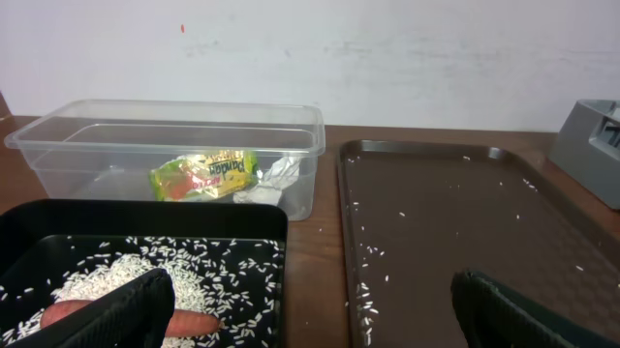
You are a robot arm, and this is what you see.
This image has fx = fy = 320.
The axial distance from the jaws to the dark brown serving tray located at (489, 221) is 9.7in.
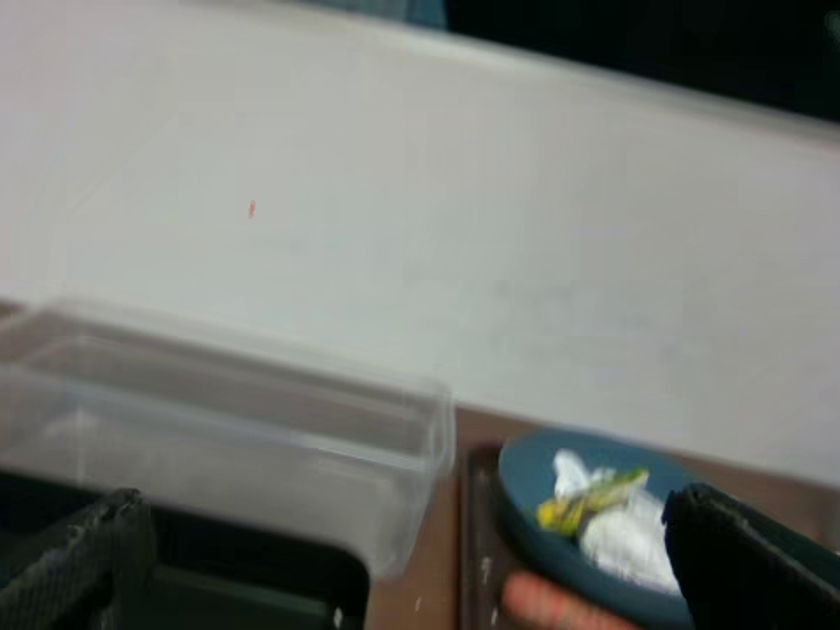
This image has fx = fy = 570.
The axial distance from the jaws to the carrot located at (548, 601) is 6.7in.
